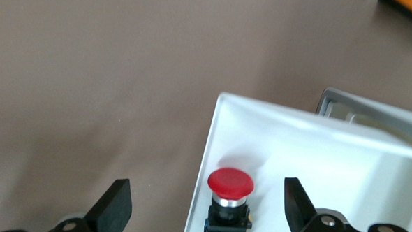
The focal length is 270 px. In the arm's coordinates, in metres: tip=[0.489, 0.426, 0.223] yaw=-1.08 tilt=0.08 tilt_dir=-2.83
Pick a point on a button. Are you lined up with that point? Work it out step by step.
Button: at (229, 195)
Where the gripper would land: (212, 139)
Error right in the picture: about 0.014 m
Error up in the picture: about -0.035 m
Picture right, in the arm's axes = (cos(yaw), sin(yaw)) = (cos(-1.08), sin(-1.08)) = (0.471, -0.882)
Picture up, in the arm's axes = (-sin(yaw), cos(yaw)) = (0.882, 0.471)
Move = error right * picture right + error up * picture up = 0.014 * (0.471, -0.882) + (-0.035) * (0.882, 0.471) = (-0.024, -0.029) m
Goal = tip + move = (0.489, 0.426) + (-0.024, -0.029) = (0.465, 0.397) m
Length of the move = sqrt((-0.024)^2 + (-0.029)^2) = 0.038 m
Lined up (within 0.02 m)? 0.038 >= 0.02, so no
